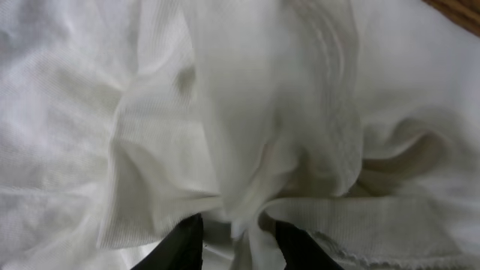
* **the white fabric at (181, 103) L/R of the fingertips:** left
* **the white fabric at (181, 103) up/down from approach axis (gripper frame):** up by 0.044 m
